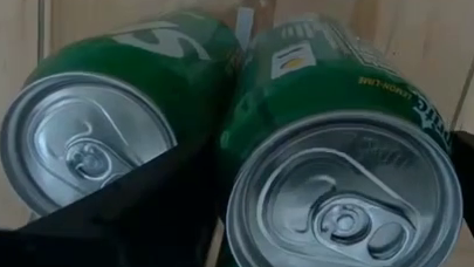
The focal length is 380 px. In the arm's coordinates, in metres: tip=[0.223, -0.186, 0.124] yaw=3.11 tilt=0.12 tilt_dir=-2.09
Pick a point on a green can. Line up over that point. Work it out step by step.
Green can: at (344, 212)
Spot straight below the gripper: (326, 151)
Error right in the image ≈ 0.000 m
Error up in the image ≈ -0.004 m
Image right, in the arm's axes = (cos(yaw), sin(yaw)) = (cos(3.11), sin(3.11)) = (-1.000, 0.032)
Image up, in the arm's axes = (-sin(yaw), cos(yaw)) = (-0.032, -1.000)
Move = error right × image right + error up × image up = 0.000 × (-1.000, 0.032) + (-0.004) × (-0.032, -1.000) = (0.000, 0.004) m
New position = tip + move = (0.223, -0.186) + (0.000, 0.004) = (0.223, -0.182) m
Length of the move = √(0.000² + 0.004²) = 0.004 m
Lined up to begin with (within 0.02 m)? 0.004 < 0.02, so yes
